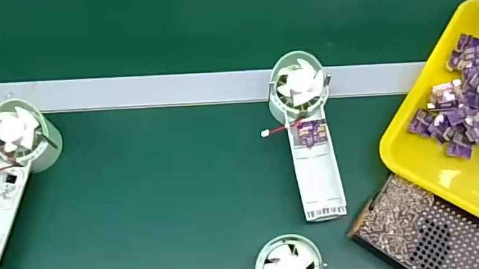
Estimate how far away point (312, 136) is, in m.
0.423
